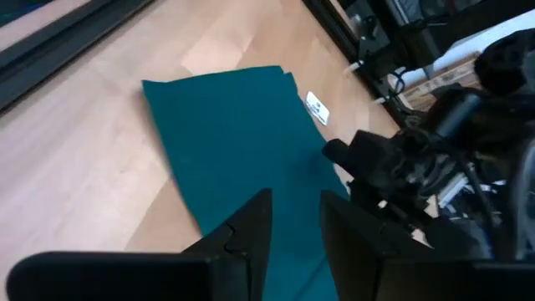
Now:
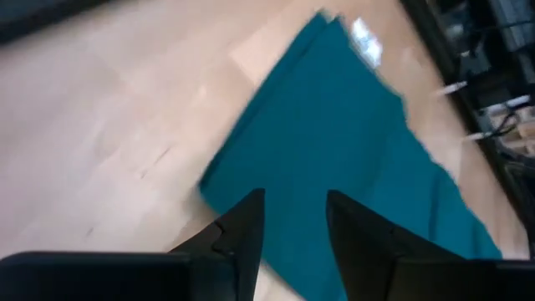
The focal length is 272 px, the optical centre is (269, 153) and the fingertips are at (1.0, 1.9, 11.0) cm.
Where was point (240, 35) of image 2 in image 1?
[187, 48]
